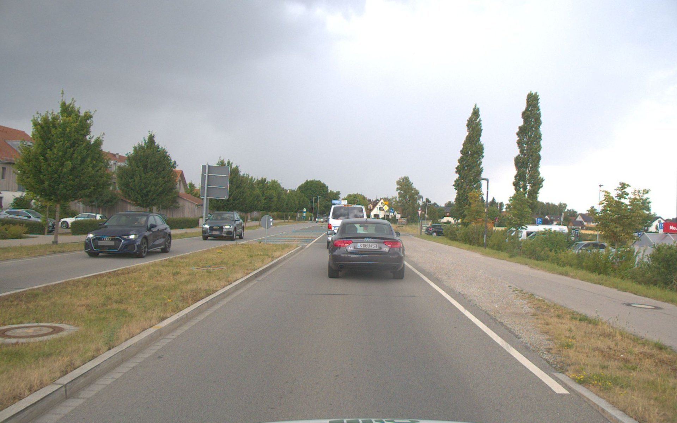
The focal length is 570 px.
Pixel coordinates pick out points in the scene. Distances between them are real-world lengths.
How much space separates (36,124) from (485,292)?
2379cm

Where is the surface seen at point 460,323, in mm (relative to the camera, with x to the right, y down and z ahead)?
(1664, 1578, 8138)

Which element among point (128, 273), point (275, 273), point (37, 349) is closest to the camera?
point (37, 349)

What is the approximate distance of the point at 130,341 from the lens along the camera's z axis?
20.4 ft

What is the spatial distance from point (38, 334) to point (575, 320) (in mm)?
7704

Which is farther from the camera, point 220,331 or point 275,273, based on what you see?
point 275,273

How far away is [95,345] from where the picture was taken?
5.94 meters

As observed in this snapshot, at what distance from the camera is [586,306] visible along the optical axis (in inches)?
428

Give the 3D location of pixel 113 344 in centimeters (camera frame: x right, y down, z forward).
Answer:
(-236, 133, 583)

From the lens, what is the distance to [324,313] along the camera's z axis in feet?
28.7

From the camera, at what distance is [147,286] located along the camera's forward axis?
10.7 meters

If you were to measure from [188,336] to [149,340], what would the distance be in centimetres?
60

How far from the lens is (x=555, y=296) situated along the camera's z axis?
1214 centimetres

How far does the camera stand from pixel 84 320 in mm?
7603

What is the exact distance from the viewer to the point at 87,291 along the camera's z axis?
388 inches

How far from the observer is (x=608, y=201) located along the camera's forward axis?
27098mm

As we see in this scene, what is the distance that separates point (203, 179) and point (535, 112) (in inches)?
1631

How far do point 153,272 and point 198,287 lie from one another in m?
3.03

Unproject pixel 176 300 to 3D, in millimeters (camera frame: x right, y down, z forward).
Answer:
(-2498, 1314, 8489)

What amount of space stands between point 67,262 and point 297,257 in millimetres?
7326

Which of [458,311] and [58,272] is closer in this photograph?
[458,311]

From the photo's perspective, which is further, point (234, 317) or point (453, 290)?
point (453, 290)

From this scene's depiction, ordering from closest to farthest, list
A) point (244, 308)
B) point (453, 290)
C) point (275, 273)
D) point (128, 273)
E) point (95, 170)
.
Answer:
1. point (244, 308)
2. point (453, 290)
3. point (128, 273)
4. point (275, 273)
5. point (95, 170)
